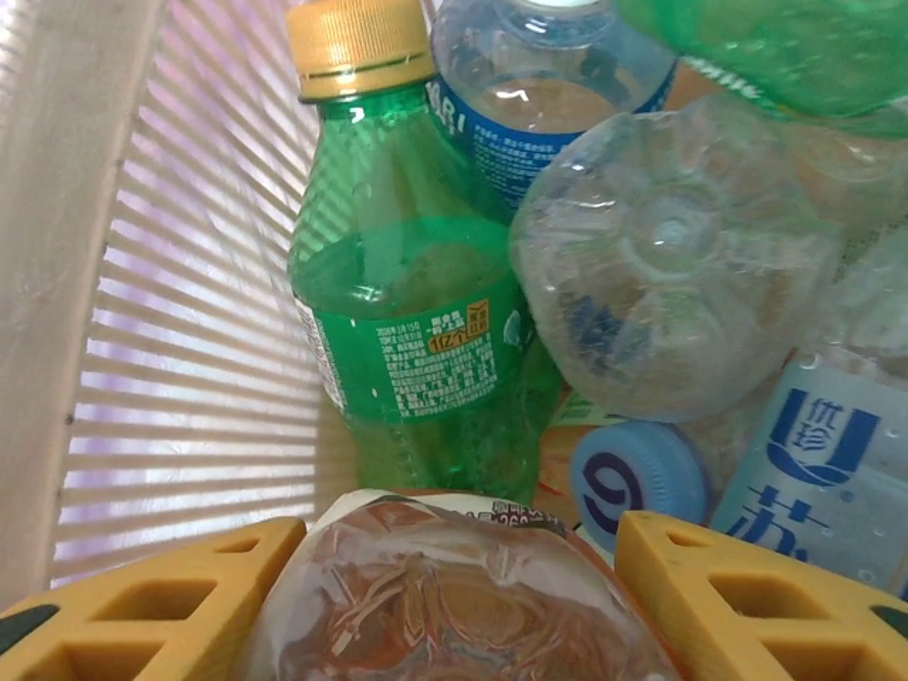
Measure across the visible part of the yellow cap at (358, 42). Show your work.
True size: about 2.5 cm
Edge pixels: (293, 54), (425, 30)
Apparent size = sqrt((425 - 293)^2 + (54 - 30)^2) = 134 px
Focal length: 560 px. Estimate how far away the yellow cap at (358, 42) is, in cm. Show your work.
Depth = focal length * true size / apparent size = 560 * 2.5 / 134 = 10.4 cm
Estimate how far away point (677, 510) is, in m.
0.120
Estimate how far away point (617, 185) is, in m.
0.104
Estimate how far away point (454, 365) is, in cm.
12.2
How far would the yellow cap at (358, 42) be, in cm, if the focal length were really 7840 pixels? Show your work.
Depth = focal length * true size / apparent size = 7840 * 2.5 / 134 = 146.3 cm
